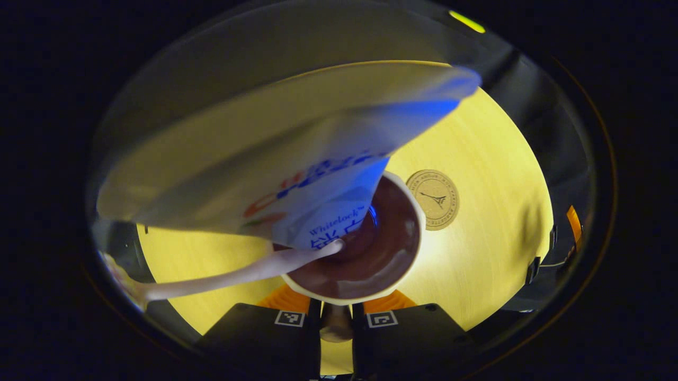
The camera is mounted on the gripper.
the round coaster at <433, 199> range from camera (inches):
9.0
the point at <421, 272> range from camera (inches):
8.1
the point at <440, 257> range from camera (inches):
8.3
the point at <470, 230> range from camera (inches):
8.8
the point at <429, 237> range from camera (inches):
8.5
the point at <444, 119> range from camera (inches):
10.2
